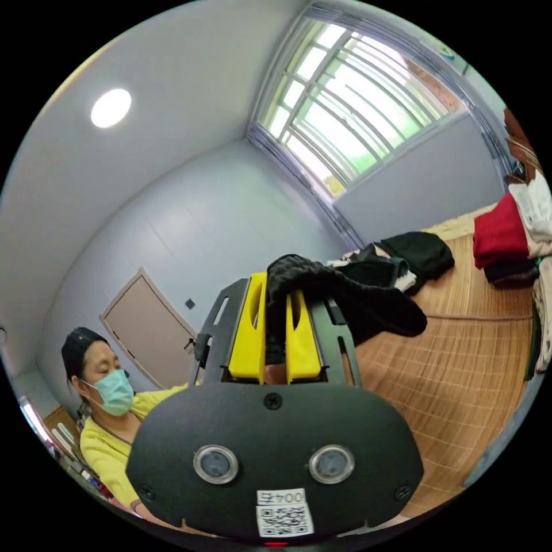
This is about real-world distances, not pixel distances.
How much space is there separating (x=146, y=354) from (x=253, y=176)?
9.281 feet

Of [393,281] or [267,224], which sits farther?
[267,224]

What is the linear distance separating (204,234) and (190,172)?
3.418ft

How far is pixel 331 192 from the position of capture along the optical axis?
6.818 feet

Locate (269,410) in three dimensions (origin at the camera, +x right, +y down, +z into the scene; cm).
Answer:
(-0.2, 4.3, 4.1)

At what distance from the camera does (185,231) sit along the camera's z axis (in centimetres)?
175.7

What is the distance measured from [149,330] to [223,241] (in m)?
1.45

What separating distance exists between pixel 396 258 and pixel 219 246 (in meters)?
1.78

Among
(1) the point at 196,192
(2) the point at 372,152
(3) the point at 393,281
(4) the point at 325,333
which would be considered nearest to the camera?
(4) the point at 325,333

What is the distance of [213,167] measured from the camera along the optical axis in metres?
1.93

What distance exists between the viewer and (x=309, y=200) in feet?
7.48

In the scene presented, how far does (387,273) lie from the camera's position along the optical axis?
0.68 metres

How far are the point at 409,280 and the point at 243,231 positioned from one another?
1815 millimetres

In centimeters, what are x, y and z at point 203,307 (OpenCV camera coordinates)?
(-84.1, 33.3, 174.2)

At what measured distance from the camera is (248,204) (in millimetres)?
2016

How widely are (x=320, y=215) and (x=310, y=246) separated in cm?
57.8

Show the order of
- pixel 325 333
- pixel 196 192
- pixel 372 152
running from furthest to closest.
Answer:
pixel 196 192, pixel 372 152, pixel 325 333

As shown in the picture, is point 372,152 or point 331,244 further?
point 331,244

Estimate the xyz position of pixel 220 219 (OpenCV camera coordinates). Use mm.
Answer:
(-700, -757, 1895)

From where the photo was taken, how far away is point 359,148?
1328 millimetres

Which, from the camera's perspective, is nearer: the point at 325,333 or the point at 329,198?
the point at 325,333

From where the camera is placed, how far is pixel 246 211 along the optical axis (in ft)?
6.56

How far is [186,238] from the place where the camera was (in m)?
1.75
